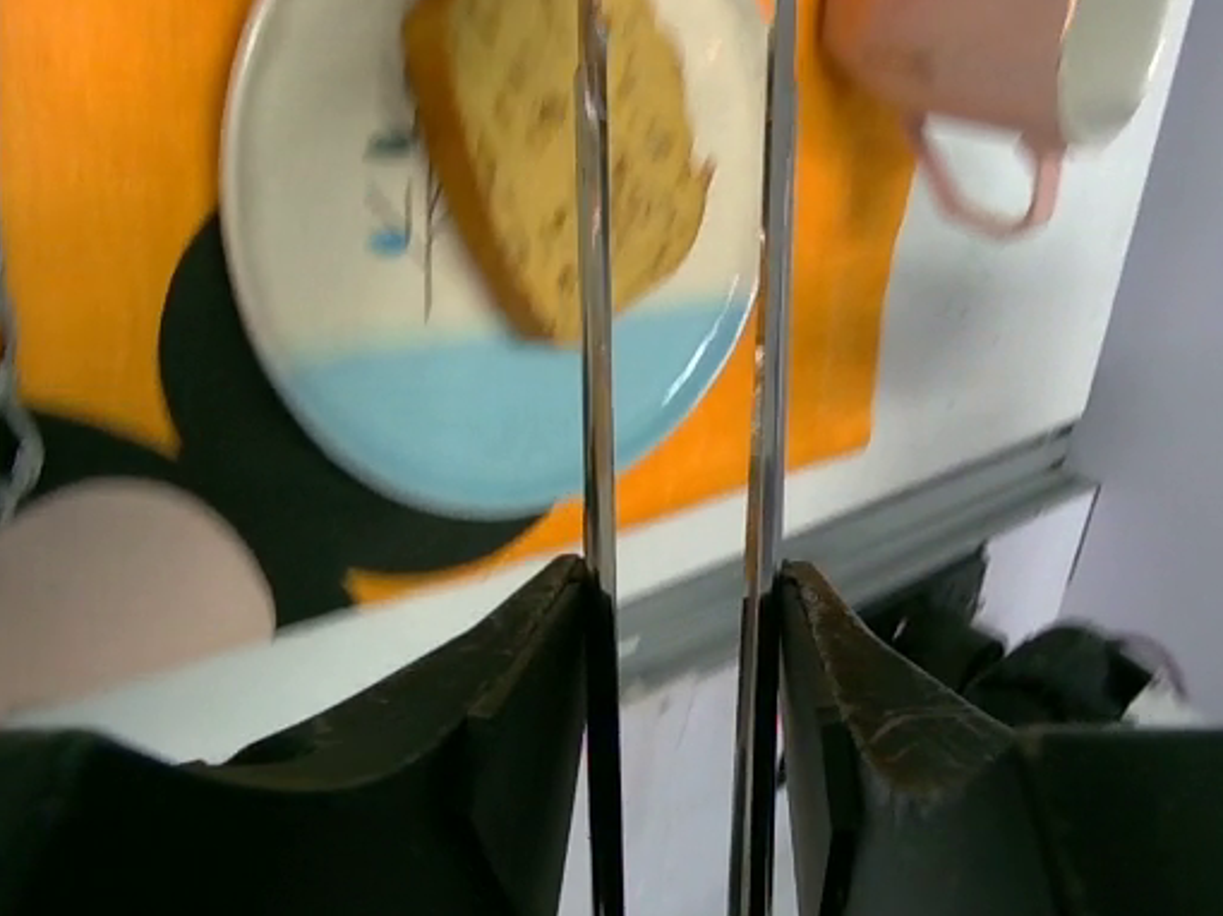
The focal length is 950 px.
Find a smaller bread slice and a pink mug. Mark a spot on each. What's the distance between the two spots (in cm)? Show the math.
Smaller bread slice: at (488, 34), depth ≈ 24.0 cm
Pink mug: at (1005, 15), depth ≈ 30.8 cm
Gap in the image plane ≈ 15.9 cm
Depth gap = 30.8 − 24.0 = 6.8 cm
Total distance = √(gap in the image plane² + depth gap²) = √(15.9² + 6.8²) = 17.3 cm
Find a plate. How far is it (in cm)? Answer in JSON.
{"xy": [382, 344], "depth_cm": 27.6}
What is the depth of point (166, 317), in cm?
23.6
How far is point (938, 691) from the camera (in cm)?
9.1
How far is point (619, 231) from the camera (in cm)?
29.4
